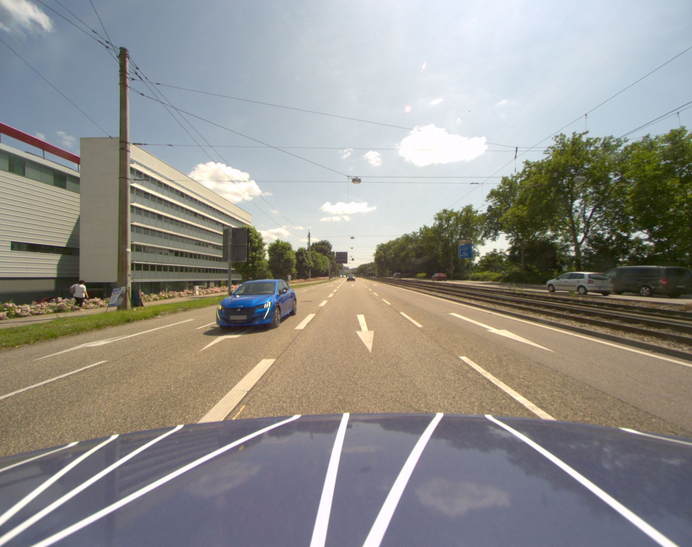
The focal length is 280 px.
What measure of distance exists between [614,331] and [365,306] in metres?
9.13

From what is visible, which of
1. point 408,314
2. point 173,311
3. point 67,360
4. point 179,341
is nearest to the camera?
point 67,360

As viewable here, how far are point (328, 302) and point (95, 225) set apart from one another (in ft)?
173

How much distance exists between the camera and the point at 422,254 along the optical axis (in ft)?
261

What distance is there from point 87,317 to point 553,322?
1772 centimetres

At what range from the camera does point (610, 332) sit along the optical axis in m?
7.39

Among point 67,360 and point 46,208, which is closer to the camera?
point 67,360

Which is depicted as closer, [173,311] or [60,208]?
[173,311]

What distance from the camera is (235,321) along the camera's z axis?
7.39 metres

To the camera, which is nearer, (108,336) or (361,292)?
(108,336)

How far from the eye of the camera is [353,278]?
6116 cm

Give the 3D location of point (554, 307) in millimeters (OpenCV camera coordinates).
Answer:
(9265, 1528, 12212)

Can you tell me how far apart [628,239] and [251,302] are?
45.1 meters

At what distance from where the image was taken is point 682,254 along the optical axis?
21264 millimetres

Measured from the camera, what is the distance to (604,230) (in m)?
26.8

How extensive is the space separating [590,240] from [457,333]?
3323 cm

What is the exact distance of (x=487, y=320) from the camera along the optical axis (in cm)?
962

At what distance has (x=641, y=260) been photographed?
26.9m

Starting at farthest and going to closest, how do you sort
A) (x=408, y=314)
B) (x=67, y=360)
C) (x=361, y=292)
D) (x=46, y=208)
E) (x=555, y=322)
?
(x=46, y=208) > (x=361, y=292) > (x=408, y=314) > (x=555, y=322) > (x=67, y=360)

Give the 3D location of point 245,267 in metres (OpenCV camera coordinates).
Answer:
(-12.61, -0.72, 34.75)

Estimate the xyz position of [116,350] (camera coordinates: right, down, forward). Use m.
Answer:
(-5.62, 1.89, 6.79)

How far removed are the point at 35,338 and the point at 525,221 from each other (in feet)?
121

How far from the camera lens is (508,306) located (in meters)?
13.8
